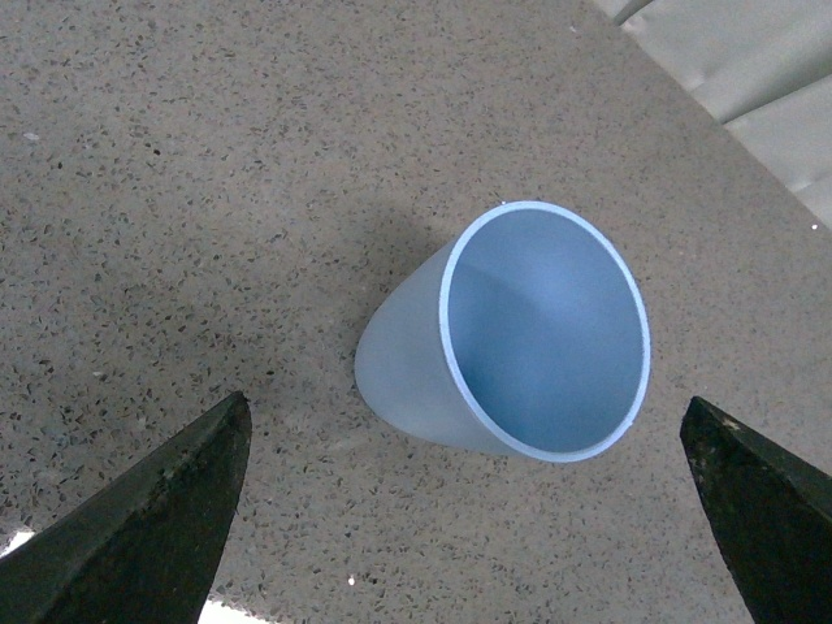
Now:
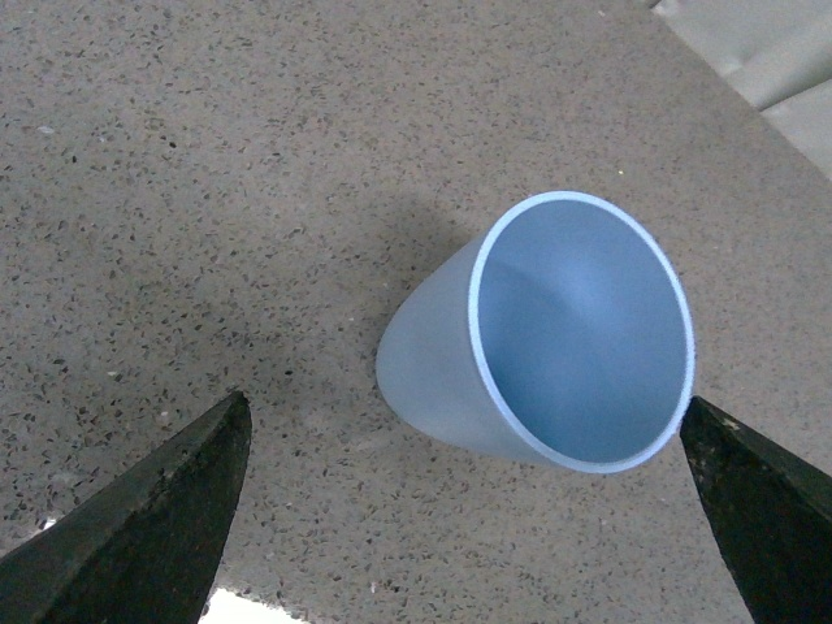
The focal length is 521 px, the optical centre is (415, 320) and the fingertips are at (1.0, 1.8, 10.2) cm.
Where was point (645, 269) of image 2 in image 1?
[606, 275]
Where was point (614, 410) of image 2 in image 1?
[578, 405]
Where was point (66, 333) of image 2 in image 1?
[52, 334]
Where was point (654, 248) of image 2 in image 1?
[615, 256]
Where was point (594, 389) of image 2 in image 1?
[560, 386]
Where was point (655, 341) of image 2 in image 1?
[616, 341]
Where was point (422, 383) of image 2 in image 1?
[398, 382]
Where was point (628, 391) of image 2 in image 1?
[591, 388]
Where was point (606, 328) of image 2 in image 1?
[571, 329]
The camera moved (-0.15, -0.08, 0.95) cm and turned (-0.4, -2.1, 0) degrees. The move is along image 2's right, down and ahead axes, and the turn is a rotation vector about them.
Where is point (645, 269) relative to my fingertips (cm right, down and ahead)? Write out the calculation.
In image 1: (606, 275)
Lens distortion: small
With the camera's turn undone = (606, 275) rotated by (0.4, 2.1, 0) degrees = (628, 271)
Disparity in x = 628 - 645 = -17 px
Pixels from centre = 628 - 415 = 213 px
Depth = (focal length × move right - pixels from centre × move ahead) / disparity = (521 × (-0.15) - 213 × 0.95) / (-17) = (-78.15 - 202.35) / (-17) = -280.5 / (-17) = 16.5 cm
Right of the camera = (x - centre x) × depth / focal length = (645 - 415) × 16.5 / 521 = 7.3 cm
Down from the camera = (y - centre y) × depth / focal length = (269 - 320) × 16.5 / 521 = -1.6 cm
From the fingertips = (right, down, depth) - fingertips = (7.3, -1.6, 16.5) - (1.0, 1.8, 10.2) = (6.3, -3.4, 6.3) cm
Between the fingers? no
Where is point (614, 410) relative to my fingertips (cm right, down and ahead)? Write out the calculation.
In image 1: (578, 405)
Lens distortion: small
With the camera's turn undone = (578, 405) rotated by (0.4, 2.1, 0) degrees = (599, 402)
Disparity in x = 599 - 614 = -15 px
Pixels from centre = 599 - 415 = 184 px
Depth = (focal length × move right - pixels from centre × move ahead) / disparity = (521 × (-0.15) - 184 × 0.95) / (-15) = (-78.15 - 174.8) / (-15) = -252.95 / (-15) = 16.9 cm
Right of the camera = (x - centre x) × depth / focal length = (614 - 415) × 16.9 / 521 = 6.5 cm
Down from the camera = (y - centre y) × depth / focal length = (410 - 320) × 16.9 / 521 = 2.9 cm
From the fingertips = (right, down, depth) - fingertips = (6.5, 2.9, 16.9) - (1.0, 1.8, 10.2) = (5.5, 1.1, 6.7) cm
Between the fingers? no
